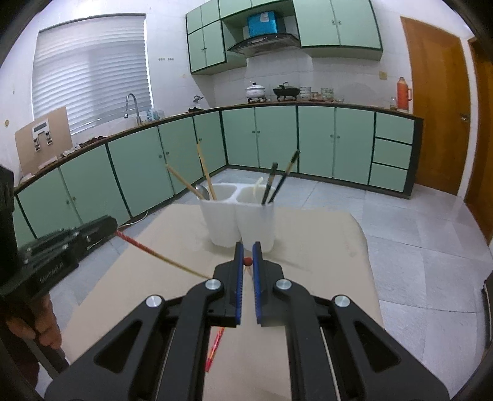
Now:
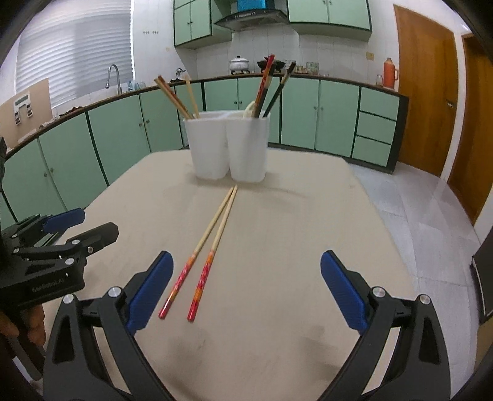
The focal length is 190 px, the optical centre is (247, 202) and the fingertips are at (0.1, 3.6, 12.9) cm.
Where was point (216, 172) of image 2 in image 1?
[229, 241]
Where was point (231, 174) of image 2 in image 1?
[243, 244]
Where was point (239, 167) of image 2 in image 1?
[249, 239]
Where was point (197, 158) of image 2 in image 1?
[212, 229]
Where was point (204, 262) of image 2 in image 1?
[217, 331]
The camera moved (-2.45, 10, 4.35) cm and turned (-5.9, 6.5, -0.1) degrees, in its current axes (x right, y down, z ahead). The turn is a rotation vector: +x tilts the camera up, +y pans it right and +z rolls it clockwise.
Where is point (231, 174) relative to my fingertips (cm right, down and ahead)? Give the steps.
In image 1: (243, 244)
Lens distortion: small
Without the rotation = (243, 244) rotated by (5.9, -6.5, 0.1) degrees = (221, 224)
Shift in y = 224 − 174 = 50 px
Pixels from centre = 224 − 202 = 22 px
Depth = (focal length × move down − pixels from centre × move ahead) / shift = (190 × 10 − 22 × 4.35) / 50 = (1900 − 95.7) / 50 = 1804.3 / 50 = 36.1 cm
Right of the camera = (x − centre x) × depth / focal length = (231 − 247) × 36.1 / 190 = -3.0 cm
Down from the camera = (y − centre y) × depth / focal length = (174 − 202) × 36.1 / 190 = -5.3 cm
Offset = (right, down, depth) − fingertips = (-3.0, -5.3, 36.1) − (0.1, 3.6, 12.9) = (-3.1, -8.9, 23.2) cm
Between the fingers? no
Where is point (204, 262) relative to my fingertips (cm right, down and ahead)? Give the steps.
In image 1: (217, 331)
Lens distortion: too large to triangulate
Depth ≈ 20.7 cm
Right of the camera ≈ -5.0 cm
Down from the camera ≈ 6.9 cm
Offset = (right, down, depth) − fingertips = (-5.0, 6.9, 20.7) − (0.1, 3.6, 12.9) = (-5.1, 3.3, 7.8) cm
Between the fingers? no
